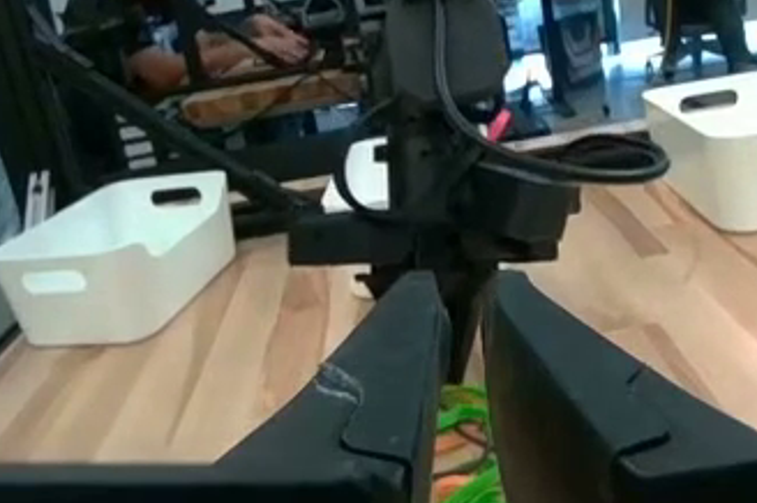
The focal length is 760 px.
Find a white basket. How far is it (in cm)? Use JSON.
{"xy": [105, 271], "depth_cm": 56.8}
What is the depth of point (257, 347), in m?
0.54
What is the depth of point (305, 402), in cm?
6.7
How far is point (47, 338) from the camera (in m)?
0.60
